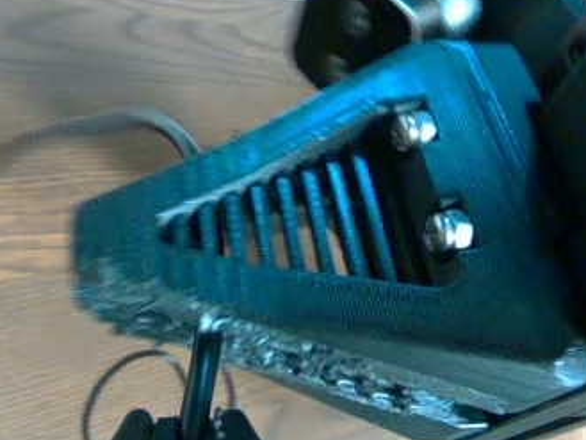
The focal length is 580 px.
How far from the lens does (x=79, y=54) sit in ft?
1.900

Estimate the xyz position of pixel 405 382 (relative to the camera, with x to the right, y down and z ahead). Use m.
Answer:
(0.018, 0.027, 0.101)

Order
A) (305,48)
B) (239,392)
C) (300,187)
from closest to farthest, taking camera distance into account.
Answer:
(300,187) → (305,48) → (239,392)

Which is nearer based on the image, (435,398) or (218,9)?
(435,398)

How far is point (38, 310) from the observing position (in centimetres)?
44.2

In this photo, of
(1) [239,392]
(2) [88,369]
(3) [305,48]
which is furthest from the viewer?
(1) [239,392]

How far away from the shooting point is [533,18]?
13.3cm

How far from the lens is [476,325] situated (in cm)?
8.8

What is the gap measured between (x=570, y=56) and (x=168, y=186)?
73 mm

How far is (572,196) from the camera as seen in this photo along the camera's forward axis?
0.101 m

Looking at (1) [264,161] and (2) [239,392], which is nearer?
(1) [264,161]

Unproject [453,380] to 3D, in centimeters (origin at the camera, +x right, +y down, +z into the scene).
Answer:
(2.4, 2.5, 9.5)

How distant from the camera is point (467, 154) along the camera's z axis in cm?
10.2

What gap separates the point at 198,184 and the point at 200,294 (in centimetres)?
2.1

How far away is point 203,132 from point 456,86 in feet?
1.868

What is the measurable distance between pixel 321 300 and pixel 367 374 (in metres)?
0.021

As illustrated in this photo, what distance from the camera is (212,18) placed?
2.484 feet

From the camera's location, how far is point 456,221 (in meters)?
0.097

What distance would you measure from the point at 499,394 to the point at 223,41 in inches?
28.14

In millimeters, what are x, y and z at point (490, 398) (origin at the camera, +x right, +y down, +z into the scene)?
(31, 28, 97)

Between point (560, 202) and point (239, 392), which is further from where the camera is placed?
point (239, 392)

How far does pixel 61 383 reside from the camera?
1.417ft
